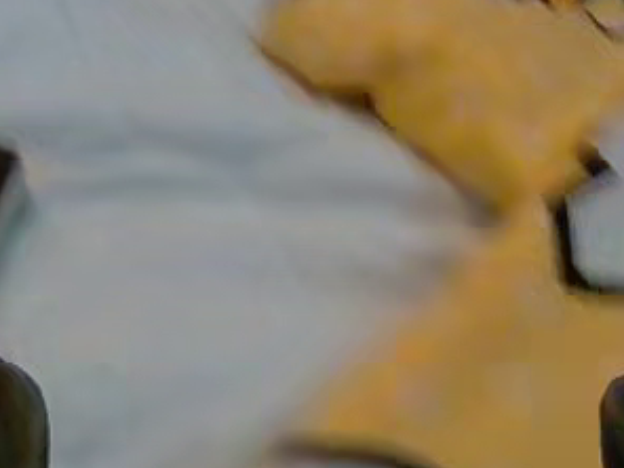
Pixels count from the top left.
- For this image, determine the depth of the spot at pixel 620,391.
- roughly 10.3cm
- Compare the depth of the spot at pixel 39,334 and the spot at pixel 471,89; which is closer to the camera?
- the spot at pixel 39,334
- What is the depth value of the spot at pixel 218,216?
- roughly 26.3cm
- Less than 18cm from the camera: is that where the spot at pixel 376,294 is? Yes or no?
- no
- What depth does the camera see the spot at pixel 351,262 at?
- roughly 25.2cm
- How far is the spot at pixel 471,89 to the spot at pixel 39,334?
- roughly 15.3cm
